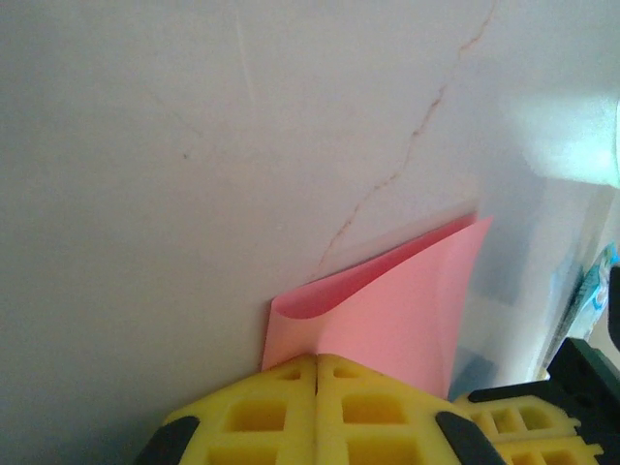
Please compare the paper at x=408, y=309 and the point at x=599, y=151 and say which is nearer to the camera.
Answer:
The paper at x=408, y=309.
What is the depth value of the point at x=263, y=134?
Answer:
65 mm.
How far off is the point at x=231, y=419 from the paper at x=408, y=309?
Answer:
71 mm.
the point at x=571, y=184 or the point at x=576, y=361 nearer to camera
Answer:
The point at x=576, y=361.
Pick the farther one: the point at x=491, y=248 or the point at x=231, y=419.
Answer:
The point at x=491, y=248.
Please estimate how far the point at x=263, y=134 lies from the point at x=576, y=361.
Answer:
183 mm.
Guess how far the point at x=340, y=305 is from the lens.
Answer:
93 mm.
What distance separates the point at x=340, y=305 from the point at x=491, y=248?
Answer:
96 mm.
